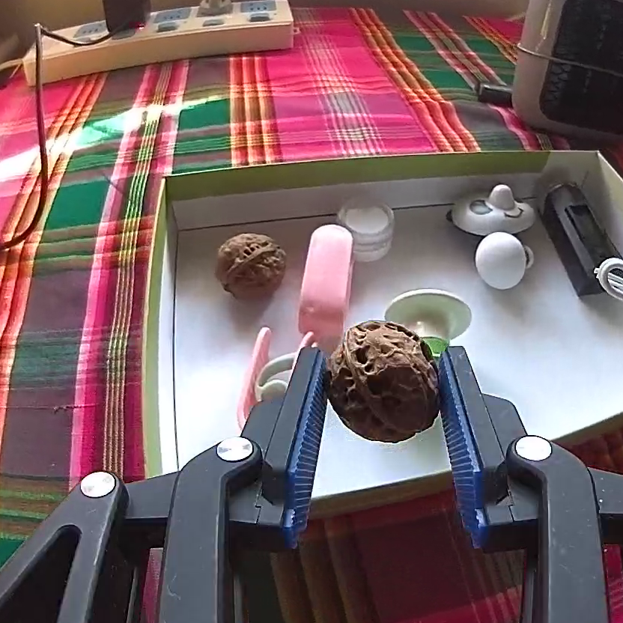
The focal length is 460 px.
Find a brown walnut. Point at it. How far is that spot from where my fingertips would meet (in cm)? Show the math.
Where the fingertips would meet: at (379, 363), depth ≈ 13.1 cm
Brown walnut: at (383, 390), depth ≈ 10.3 cm
Forward = object depth - fingertip depth = 10.3 - 13.1 = -2.8 cm
Right of the fingertips ≈ 0.1 cm
Down from the fingertips ≈ -0.1 cm
Distance = √(forward² + right² + down²) = √((-2.8)² + 0.1² + (-0.1)²) = 2.8 cm
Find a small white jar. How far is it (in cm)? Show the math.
Location: (368, 225)
Opposite edges: (358, 201), (383, 257)
Size in the image = √((383 - 358)² + (257 - 201)²) = 61 px
Actual size ≈ 2.9 cm
Distance = focal length × actual size / size in the image = 460 × 2.9 / 61 = 21.9 cm
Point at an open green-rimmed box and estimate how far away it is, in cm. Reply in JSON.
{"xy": [576, 379], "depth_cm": 18.4}
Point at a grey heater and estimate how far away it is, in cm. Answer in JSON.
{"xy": [594, 64], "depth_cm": 27.5}
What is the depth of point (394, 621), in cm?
11.4
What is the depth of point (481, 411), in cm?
8.9
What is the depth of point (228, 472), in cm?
7.1
